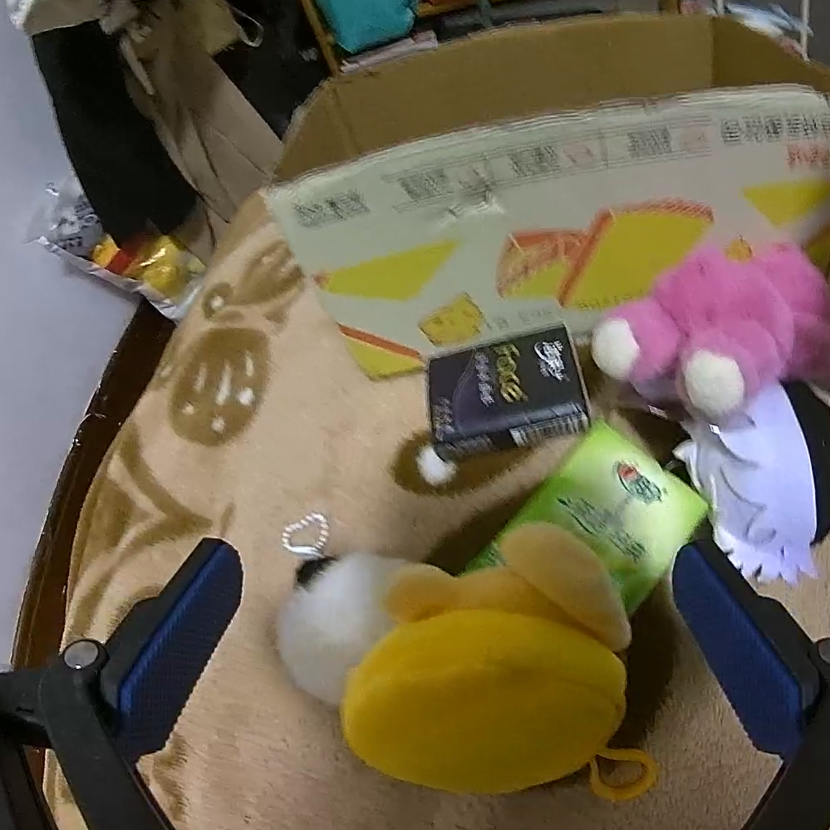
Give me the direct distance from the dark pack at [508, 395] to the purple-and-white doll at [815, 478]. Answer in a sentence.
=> The segment joining the dark pack at [508, 395] and the purple-and-white doll has a length of 12.2 cm.
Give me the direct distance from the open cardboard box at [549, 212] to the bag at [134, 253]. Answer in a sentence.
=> The segment joining the open cardboard box and the bag has a length of 96.0 cm.
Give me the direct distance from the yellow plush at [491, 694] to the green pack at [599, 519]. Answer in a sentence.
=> The segment joining the yellow plush at [491, 694] and the green pack at [599, 519] has a length of 7.6 cm.
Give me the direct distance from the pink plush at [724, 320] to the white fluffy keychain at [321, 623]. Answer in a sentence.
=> The segment joining the pink plush at [724, 320] and the white fluffy keychain has a length of 16.5 cm.
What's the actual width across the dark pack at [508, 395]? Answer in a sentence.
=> Side to side, the width of the dark pack at [508, 395] is about 6.4 cm.
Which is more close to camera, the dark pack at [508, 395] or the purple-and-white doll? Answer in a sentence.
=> Between the dark pack at [508, 395] and the purple-and-white doll, the one that comes first in depth is the purple-and-white doll.
